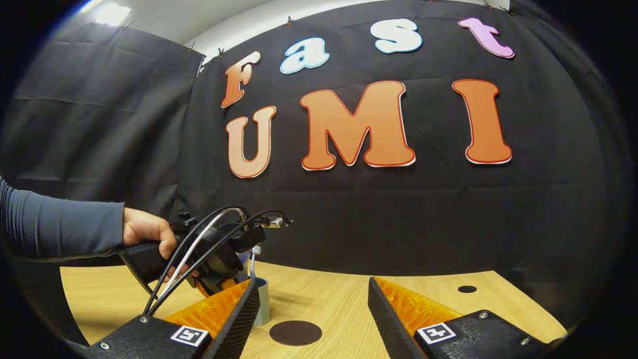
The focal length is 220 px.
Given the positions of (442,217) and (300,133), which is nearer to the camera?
(442,217)

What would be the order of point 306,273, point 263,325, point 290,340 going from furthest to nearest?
point 306,273
point 263,325
point 290,340

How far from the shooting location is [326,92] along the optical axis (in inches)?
27.60

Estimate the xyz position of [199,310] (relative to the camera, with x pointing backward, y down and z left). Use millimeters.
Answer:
(-84, 82, 65)

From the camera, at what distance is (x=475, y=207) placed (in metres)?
0.499

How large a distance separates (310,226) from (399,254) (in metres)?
0.318

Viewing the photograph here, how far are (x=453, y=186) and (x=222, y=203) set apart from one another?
917mm

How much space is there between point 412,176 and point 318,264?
462mm

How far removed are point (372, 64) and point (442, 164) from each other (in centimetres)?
43.6

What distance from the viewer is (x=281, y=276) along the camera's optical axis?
0.662 m

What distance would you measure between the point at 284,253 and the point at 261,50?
106.5 centimetres

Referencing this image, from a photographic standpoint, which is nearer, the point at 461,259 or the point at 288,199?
the point at 461,259

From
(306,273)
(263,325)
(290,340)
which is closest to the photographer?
(290,340)

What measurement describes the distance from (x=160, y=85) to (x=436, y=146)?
1.285m

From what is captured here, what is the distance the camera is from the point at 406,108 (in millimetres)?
583

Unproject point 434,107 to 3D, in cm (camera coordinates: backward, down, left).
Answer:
(-54.5, -24.6, -34.5)

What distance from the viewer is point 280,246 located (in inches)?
30.52

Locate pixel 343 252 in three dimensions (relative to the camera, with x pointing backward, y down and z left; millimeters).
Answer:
(-677, 275, -82)

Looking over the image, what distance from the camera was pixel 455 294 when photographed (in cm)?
40.5

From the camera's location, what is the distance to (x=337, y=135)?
2.244 feet

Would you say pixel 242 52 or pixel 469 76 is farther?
pixel 242 52

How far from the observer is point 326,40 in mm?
719

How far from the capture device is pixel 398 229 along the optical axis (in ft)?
1.983
